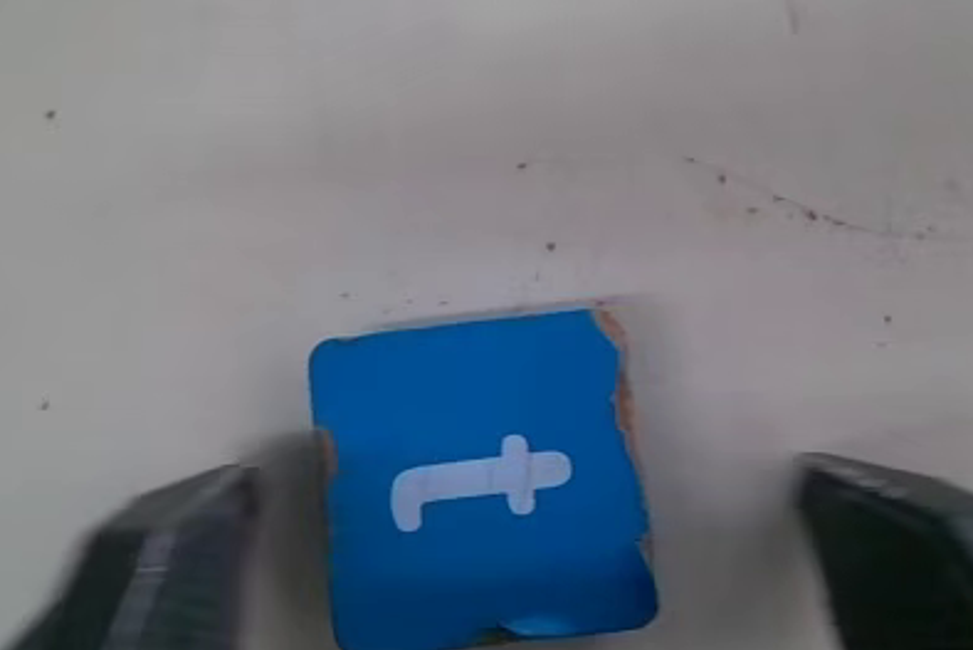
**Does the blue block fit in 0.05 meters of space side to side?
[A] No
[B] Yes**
[B] Yes

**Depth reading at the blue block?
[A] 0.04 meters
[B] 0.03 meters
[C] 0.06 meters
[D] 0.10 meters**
[D] 0.10 meters

